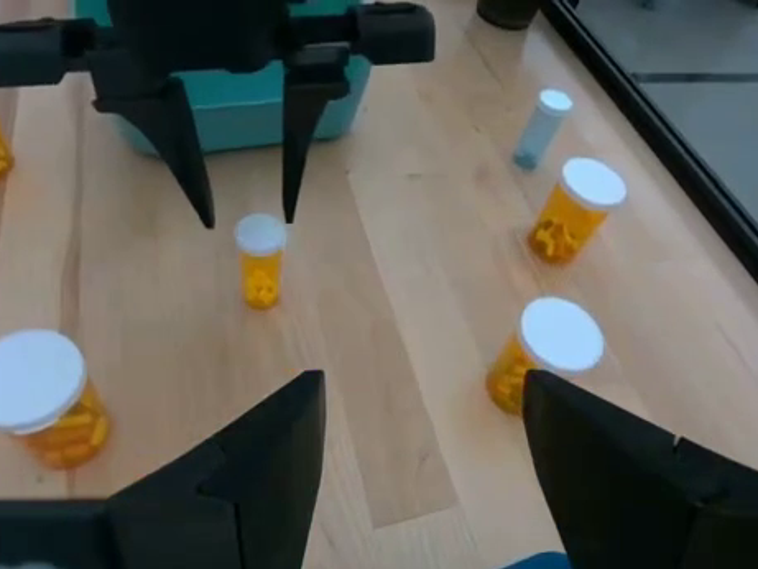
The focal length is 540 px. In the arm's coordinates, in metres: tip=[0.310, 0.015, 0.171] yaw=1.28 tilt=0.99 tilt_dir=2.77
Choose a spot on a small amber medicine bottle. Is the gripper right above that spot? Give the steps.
Small amber medicine bottle: pixel (260, 262)
Where the gripper would land: (345, 557)
Offset right in the image: about -0.055 m
Offset up in the image: about 0.139 m
Image right, in the arm's axes = (cos(yaw), sin(yaw)) = (cos(1.28), sin(1.28)) = (0.287, 0.958)
Image up, in the arm's axes = (-sin(yaw), cos(yaw)) = (-0.958, 0.287)
Move = offset right * image right + offset up * image up = -0.055 * (0.287, 0.958) + 0.139 * (-0.958, 0.287) = (-0.149, -0.013) m
New position = tip + move = (0.310, 0.015) + (-0.149, -0.013) = (0.161, 0.002) m
Length of the move = sqrt((-0.149)^2 + (-0.013)^2) = 0.150 m
Lined up (within 0.02 m)? 0.150 >= 0.02, so no
